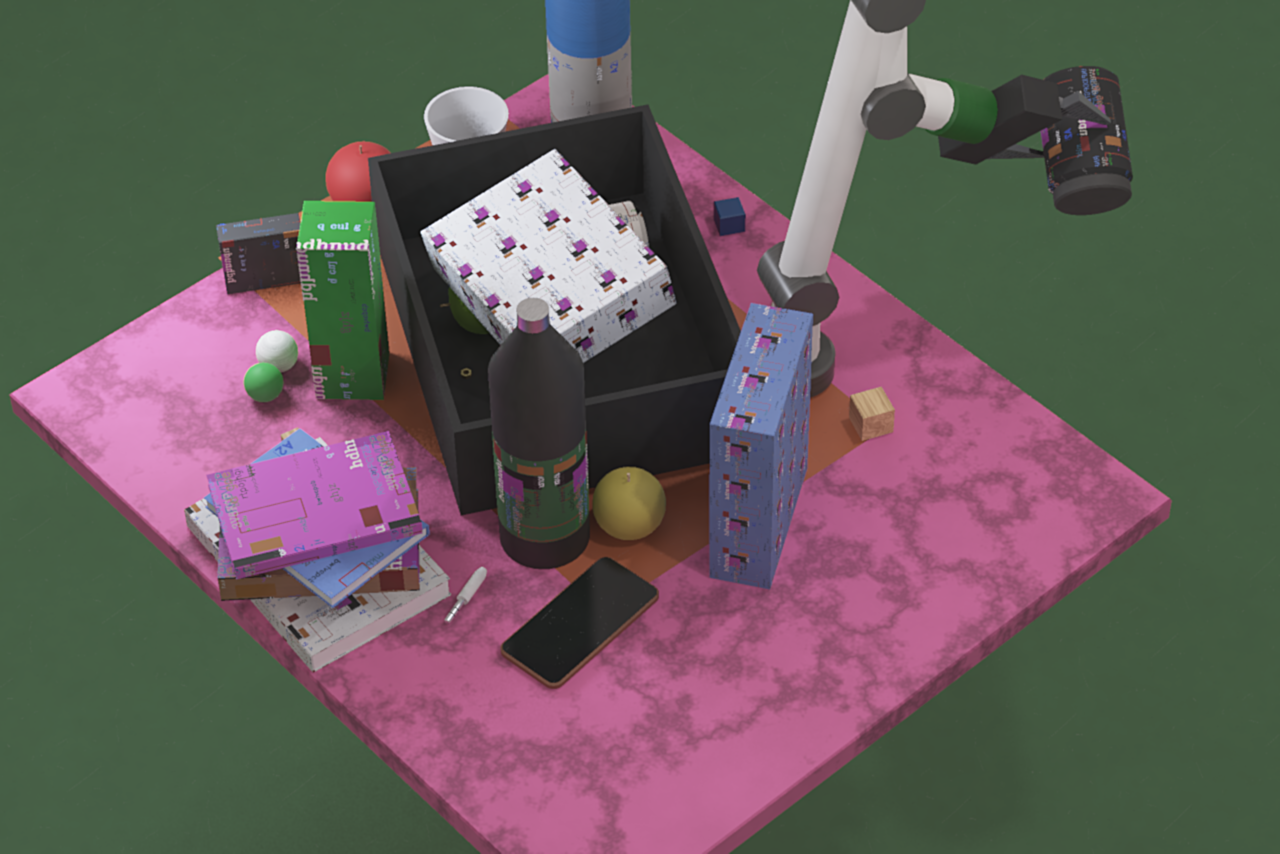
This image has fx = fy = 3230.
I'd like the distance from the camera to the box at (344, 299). Somewhere near 3.15 metres.
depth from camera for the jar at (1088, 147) The jar at (1088, 147) sits about 3.14 metres away.
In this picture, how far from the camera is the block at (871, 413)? Looks like 3.19 metres.
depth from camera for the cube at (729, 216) 3.39 metres or so.
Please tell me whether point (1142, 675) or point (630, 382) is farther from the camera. My answer is point (1142, 675).
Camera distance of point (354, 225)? It's 3.12 metres away.
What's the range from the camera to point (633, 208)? That's 3.33 metres.
